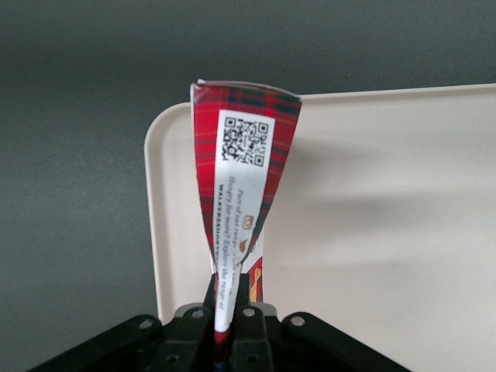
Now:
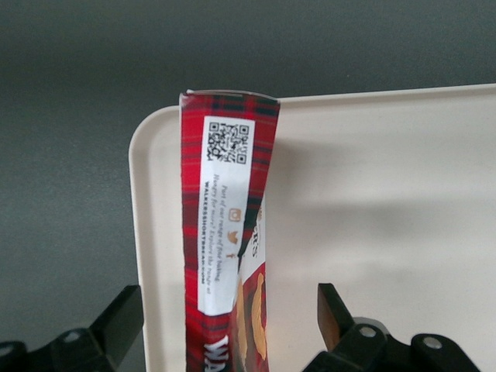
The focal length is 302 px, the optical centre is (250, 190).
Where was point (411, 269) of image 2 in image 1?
[404, 255]
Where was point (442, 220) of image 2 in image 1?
[434, 210]
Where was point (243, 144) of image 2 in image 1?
[262, 144]
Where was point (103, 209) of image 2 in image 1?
[119, 199]
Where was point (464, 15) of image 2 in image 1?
[458, 18]
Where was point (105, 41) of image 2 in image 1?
[121, 40]
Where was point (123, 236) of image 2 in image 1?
[138, 224]
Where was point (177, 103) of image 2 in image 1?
[188, 99]
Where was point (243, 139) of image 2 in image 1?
[262, 138]
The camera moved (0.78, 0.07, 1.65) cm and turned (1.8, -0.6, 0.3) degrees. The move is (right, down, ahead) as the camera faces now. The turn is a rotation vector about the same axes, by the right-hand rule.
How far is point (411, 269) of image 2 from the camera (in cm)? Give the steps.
Same point in image 1: (404, 255)
Lens distortion: small
With the camera's turn undone = (404, 255) rotated by (-1.8, 0.6, -0.3) degrees = (410, 265)
Parallax in y = 265 − 269 = -4 px, too small to triangulate
Estimated depth ≈ 22.1 cm
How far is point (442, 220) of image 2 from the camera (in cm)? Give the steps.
Same point in image 1: (434, 210)
Lens distortion: small
With the camera's turn undone = (434, 210) rotated by (-1.8, 0.6, -0.3) degrees = (439, 219)
Parallax in x = 439 − 442 = -3 px, too small to triangulate
Estimated depth ≈ 22.1 cm
